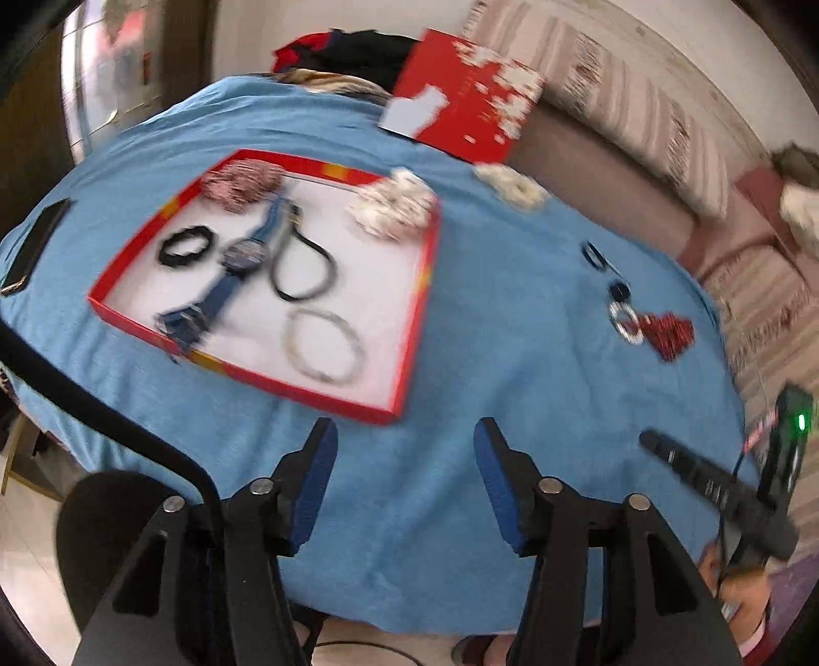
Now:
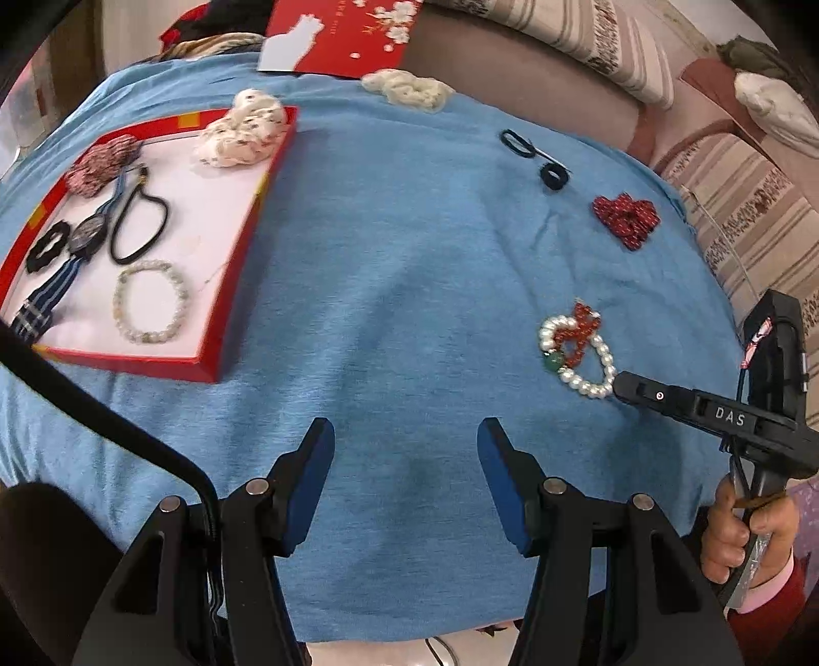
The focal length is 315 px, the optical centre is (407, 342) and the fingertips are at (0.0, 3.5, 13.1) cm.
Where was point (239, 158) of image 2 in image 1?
[393, 233]
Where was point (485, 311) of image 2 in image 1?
[563, 407]
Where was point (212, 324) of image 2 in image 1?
[399, 386]
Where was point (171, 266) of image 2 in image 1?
[344, 320]
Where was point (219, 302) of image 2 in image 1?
[403, 370]
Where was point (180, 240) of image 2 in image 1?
[347, 298]
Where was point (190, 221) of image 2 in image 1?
[353, 282]
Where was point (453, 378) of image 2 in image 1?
[539, 452]
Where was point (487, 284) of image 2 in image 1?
[565, 385]
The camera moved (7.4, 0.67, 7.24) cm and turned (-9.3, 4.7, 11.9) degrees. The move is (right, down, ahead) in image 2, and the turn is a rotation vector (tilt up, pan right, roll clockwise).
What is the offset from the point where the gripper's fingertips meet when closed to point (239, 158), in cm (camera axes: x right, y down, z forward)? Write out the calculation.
In image 1: (393, 233)
Lens distortion: too large to triangulate
Depth: about 19.4 cm
Right of the camera: about -13.5 cm
Down from the camera: about -14.8 cm
Offset = (right, down, depth) - fingertips = (-13.5, -14.8, 19.4) - (0.0, 3.5, 13.1) = (-13.5, -18.3, 6.3) cm
Between the fingers? no
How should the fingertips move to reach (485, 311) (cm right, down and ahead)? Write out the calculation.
In image 1: (563, 407)
Lens distortion: too large to triangulate
Depth: about 19.9 cm
Right of the camera = (x - centre x) * depth / focal length = (485 - 407) * 19.9 / 315 = 4.9 cm
Down from the camera = (y - centre y) * depth / focal length = (311 - 342) * 19.9 / 315 = -2.0 cm
Offset = (right, down, depth) - fingertips = (4.9, -2.0, 19.9) - (0.0, 3.5, 13.1) = (4.9, -5.5, 6.8) cm
Between the fingers? no
